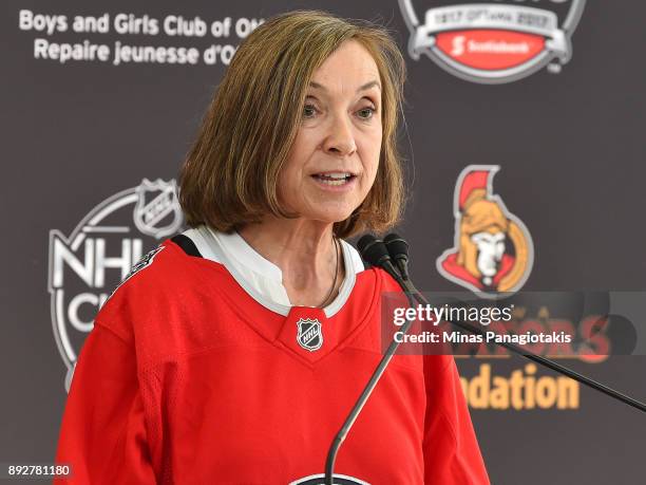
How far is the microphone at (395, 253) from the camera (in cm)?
324.6
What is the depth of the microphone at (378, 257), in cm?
324.1
